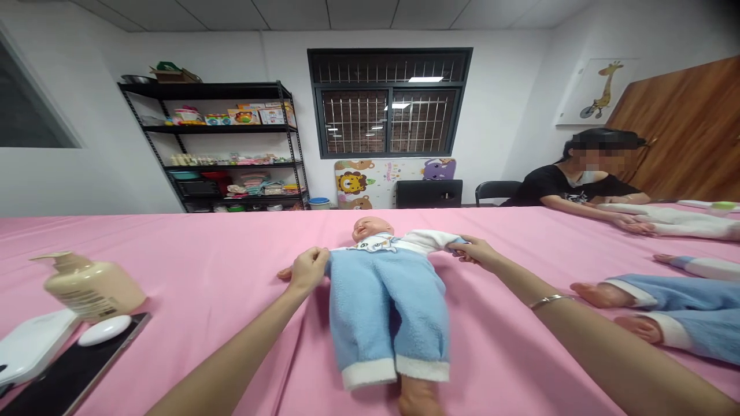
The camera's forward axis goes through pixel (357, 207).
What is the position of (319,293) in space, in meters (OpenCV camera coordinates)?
(-0.075, 0.223, 0.360)

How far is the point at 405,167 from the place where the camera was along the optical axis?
236.8 cm

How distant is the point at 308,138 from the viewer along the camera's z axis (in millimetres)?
2172

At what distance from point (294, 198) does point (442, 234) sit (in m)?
2.114

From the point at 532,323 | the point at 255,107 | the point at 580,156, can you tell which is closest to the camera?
the point at 532,323

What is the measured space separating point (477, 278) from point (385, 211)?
0.535 m

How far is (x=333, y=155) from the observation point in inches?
91.52

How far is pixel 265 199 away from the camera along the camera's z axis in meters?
2.348

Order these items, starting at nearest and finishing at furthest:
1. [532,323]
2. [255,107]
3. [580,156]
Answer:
[532,323], [580,156], [255,107]

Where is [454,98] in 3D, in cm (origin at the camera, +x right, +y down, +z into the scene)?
(107.2, -161.3, 205.2)

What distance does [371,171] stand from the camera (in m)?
2.270

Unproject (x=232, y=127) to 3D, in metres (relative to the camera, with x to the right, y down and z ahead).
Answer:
(-1.358, -1.146, 2.002)

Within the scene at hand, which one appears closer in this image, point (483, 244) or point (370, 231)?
point (483, 244)

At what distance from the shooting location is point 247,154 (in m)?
2.212

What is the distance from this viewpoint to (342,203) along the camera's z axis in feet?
8.160

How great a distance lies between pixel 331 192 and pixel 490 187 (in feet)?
5.476

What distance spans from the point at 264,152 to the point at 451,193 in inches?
98.50

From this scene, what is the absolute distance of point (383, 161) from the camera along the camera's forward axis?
89.67 inches

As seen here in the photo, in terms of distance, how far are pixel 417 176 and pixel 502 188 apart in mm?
1168

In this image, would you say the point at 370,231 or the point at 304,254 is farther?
the point at 370,231

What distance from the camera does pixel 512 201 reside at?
131.8 centimetres

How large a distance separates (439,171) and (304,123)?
6.075 ft
